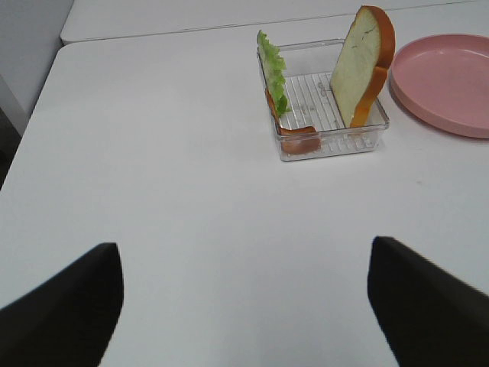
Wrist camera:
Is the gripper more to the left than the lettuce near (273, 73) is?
yes

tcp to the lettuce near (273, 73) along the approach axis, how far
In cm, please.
38.8

